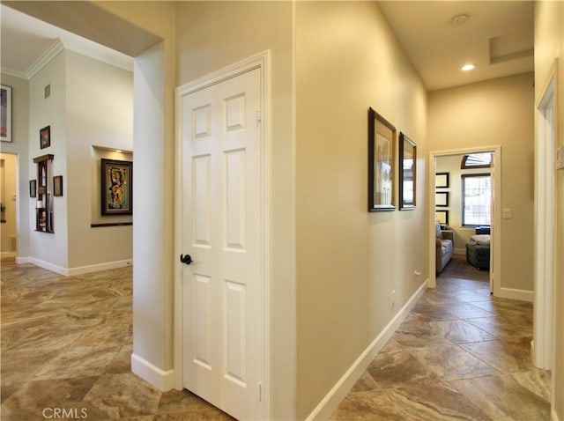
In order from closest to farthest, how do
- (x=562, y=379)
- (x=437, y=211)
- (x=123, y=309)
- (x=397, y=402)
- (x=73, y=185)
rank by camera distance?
1. (x=562, y=379)
2. (x=397, y=402)
3. (x=123, y=309)
4. (x=73, y=185)
5. (x=437, y=211)

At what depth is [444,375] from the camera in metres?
2.16

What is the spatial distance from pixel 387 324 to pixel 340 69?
2173 mm

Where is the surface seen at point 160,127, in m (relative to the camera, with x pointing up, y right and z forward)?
(0.56, -0.81, 2.00)

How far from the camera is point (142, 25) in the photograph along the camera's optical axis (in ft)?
5.99

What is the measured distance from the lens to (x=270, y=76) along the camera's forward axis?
1495mm

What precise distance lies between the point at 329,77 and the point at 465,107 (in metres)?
3.54

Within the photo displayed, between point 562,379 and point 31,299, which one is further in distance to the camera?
point 31,299

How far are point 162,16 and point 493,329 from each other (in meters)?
3.89

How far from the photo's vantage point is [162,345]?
2.01m

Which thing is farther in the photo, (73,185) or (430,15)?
(73,185)

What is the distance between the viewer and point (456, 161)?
7.46 metres

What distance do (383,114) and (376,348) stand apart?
78.8 inches

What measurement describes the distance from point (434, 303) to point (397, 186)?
1770 mm

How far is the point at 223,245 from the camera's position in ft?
5.72

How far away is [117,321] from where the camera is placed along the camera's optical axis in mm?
3174

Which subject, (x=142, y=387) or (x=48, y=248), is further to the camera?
(x=48, y=248)

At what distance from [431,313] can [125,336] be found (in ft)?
10.6

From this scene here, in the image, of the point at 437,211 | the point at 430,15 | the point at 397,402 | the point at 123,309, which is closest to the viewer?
the point at 397,402

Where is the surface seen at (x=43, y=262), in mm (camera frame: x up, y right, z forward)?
(-965, -4462, 5582)

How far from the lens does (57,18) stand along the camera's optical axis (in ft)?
5.40

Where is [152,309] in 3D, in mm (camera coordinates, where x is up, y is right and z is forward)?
(-689, -898, 2074)

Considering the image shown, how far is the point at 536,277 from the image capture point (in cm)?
233
